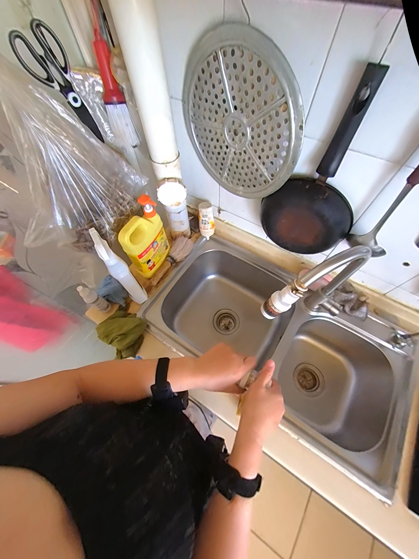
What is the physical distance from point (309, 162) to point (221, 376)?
0.492 meters

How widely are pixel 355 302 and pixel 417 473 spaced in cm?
42.4

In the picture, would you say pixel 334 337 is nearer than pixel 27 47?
No

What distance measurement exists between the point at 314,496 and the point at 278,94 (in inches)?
64.08

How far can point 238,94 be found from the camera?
16.85 inches

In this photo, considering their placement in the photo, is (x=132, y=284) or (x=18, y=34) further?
(x=132, y=284)

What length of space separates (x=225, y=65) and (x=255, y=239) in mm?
456

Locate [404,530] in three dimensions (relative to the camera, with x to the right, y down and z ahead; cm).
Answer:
(40.7, 52.2, 43.8)

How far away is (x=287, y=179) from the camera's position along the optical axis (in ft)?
1.575

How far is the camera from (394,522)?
0.444 meters

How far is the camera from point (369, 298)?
0.655m

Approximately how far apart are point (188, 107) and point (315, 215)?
0.409 m

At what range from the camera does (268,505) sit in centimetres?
108.9

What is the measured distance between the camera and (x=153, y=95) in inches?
17.17

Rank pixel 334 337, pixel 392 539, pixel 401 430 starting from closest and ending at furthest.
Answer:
pixel 392 539 < pixel 401 430 < pixel 334 337

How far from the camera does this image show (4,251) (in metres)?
1.449

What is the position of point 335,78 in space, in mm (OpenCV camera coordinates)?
(214, -342, 359)

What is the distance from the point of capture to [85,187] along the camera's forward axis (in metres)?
0.494

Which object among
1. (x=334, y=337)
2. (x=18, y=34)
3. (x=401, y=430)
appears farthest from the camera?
(x=334, y=337)

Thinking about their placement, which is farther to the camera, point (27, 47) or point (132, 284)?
point (132, 284)

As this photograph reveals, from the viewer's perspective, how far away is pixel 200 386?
38.8 centimetres

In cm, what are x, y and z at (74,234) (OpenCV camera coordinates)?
(-34.5, -11.5, 53.6)

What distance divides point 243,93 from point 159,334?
626mm
